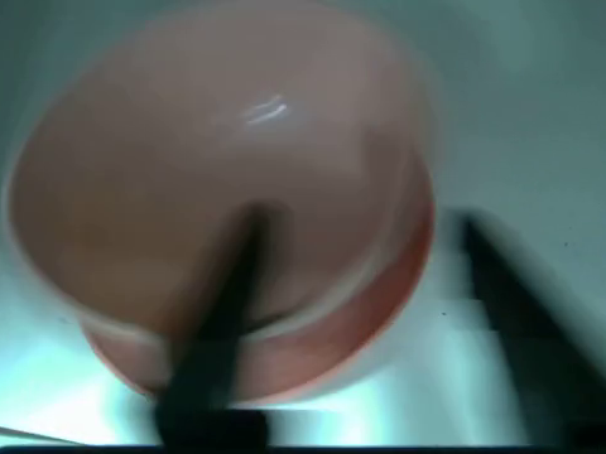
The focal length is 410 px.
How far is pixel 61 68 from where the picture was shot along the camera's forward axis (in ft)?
0.99

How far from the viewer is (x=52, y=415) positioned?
7.08 inches

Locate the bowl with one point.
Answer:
(186, 150)

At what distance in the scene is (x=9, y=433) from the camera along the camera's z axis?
182mm

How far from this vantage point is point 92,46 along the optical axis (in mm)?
304

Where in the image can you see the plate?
(362, 341)

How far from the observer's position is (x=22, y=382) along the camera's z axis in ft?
0.62

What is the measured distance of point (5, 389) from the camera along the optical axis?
0.628 ft
